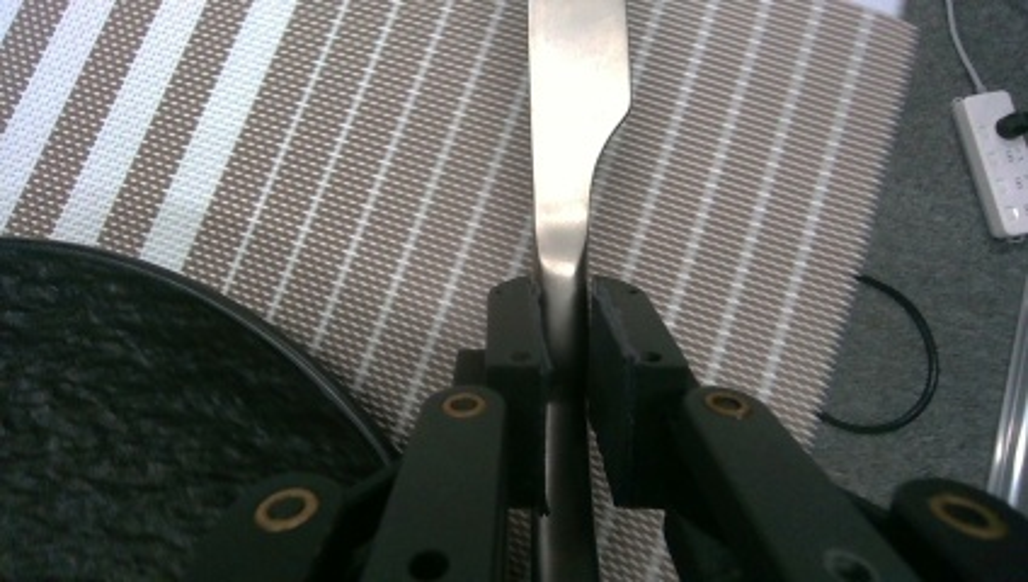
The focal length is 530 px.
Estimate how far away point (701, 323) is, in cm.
12.4
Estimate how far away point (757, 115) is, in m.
0.131
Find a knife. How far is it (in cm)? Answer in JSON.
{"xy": [580, 73], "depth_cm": 9.6}
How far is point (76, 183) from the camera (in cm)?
13.0
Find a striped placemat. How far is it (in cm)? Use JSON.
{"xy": [272, 144], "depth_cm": 13.1}
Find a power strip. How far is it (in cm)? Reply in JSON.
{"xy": [997, 156], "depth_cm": 50.4}
